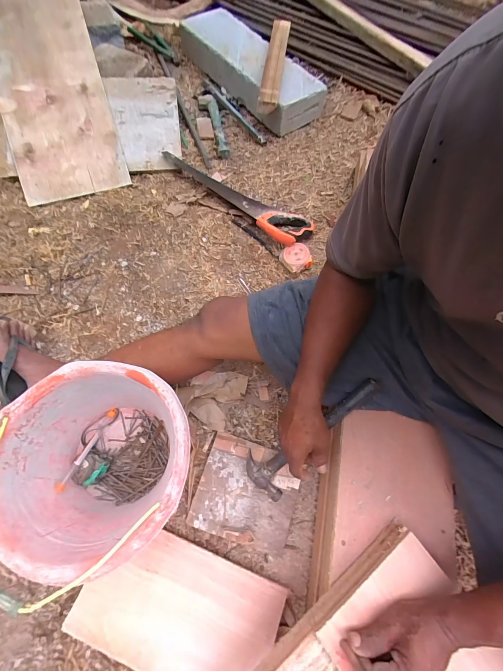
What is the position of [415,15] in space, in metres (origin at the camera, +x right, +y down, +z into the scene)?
(0.782, -1.526, 1.423)

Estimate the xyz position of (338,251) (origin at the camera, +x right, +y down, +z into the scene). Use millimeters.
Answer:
(119, -115, 407)

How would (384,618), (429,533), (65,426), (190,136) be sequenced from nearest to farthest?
(384,618)
(429,533)
(65,426)
(190,136)

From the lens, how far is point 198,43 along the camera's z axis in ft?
4.110

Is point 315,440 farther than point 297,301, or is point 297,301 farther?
point 297,301

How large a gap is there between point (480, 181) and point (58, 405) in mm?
618

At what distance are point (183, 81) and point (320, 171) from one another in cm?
75.2

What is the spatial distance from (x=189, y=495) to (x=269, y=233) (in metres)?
0.683

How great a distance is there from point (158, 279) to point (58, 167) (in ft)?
1.796

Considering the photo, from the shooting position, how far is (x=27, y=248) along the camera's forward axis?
86.9cm

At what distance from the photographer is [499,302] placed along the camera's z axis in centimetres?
23.2

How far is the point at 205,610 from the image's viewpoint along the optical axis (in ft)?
1.665

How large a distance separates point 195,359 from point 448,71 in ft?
1.617

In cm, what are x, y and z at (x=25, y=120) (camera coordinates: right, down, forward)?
(-73.7, -70.2, 97.4)

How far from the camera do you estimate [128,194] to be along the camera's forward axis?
954mm

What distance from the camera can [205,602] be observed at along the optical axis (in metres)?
0.512

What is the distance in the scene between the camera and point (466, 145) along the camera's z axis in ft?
0.630

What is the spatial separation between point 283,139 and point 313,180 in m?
0.206

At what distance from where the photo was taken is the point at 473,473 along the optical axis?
418mm

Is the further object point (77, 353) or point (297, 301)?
point (77, 353)

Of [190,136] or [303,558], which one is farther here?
[190,136]

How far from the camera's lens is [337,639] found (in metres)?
0.384

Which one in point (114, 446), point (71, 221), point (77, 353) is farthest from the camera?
point (71, 221)
